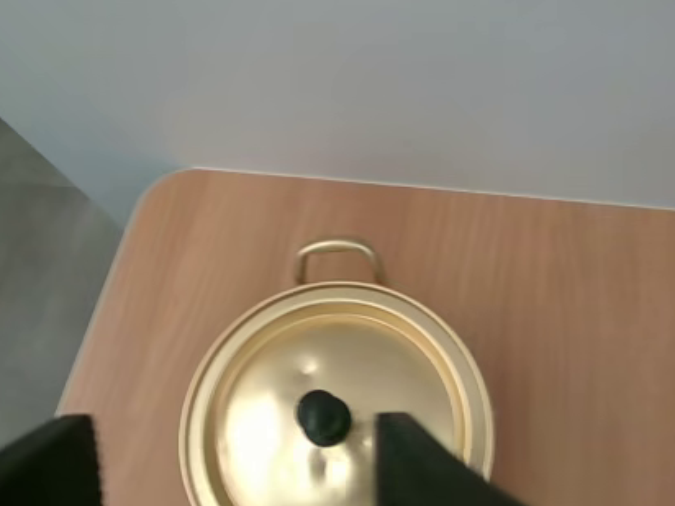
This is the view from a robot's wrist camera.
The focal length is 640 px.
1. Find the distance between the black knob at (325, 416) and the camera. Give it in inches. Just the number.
12.6
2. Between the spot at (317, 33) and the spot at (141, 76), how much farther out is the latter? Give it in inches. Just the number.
2.9
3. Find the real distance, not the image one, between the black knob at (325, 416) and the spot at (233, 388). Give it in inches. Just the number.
2.9
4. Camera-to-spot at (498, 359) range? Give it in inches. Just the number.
16.4
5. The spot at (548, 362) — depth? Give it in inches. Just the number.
16.1
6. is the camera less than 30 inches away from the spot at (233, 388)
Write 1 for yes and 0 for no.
1
